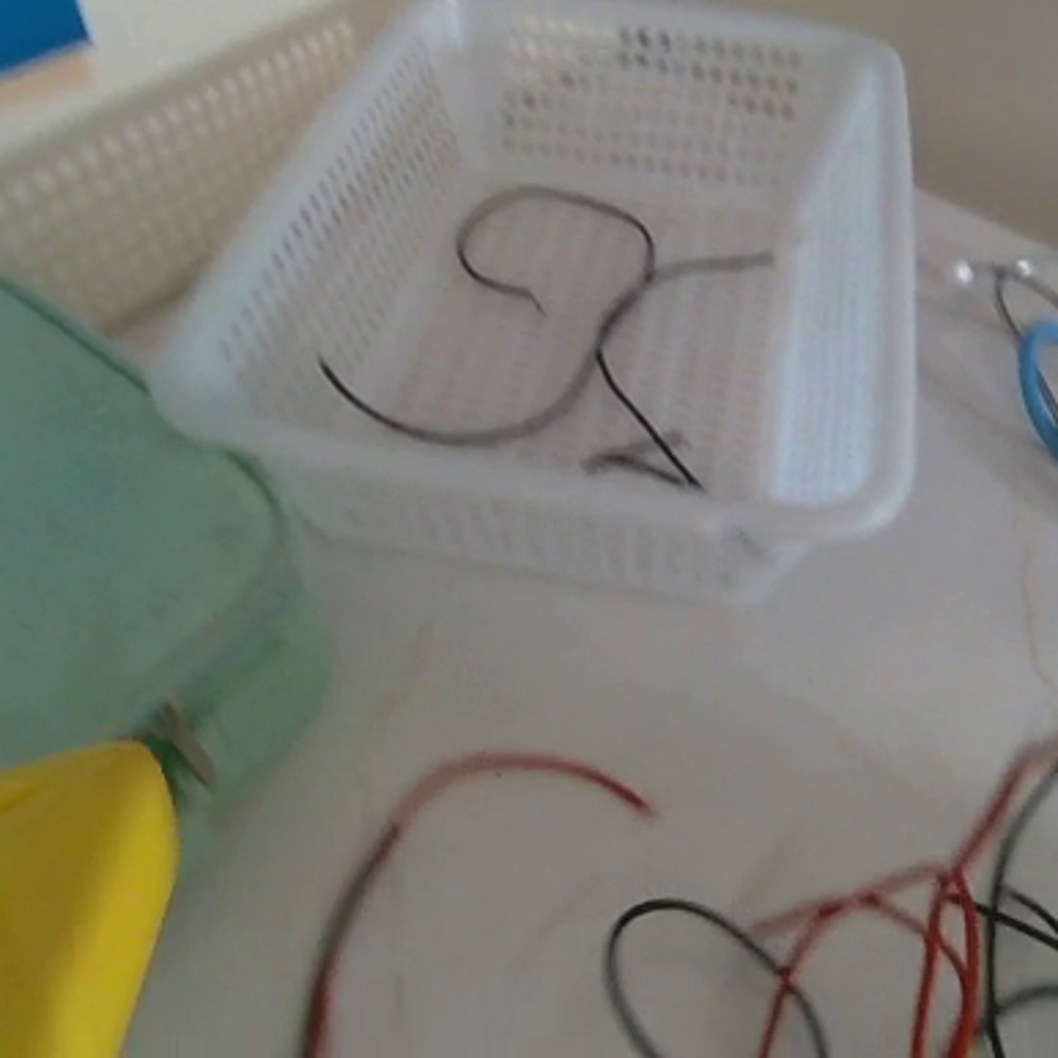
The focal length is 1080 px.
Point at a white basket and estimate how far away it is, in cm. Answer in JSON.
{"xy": [738, 127], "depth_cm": 60.7}
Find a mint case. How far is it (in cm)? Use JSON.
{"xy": [20, 571], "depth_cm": 32.8}
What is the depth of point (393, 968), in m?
0.336
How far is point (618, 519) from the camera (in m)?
0.341
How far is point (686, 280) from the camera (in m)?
0.574
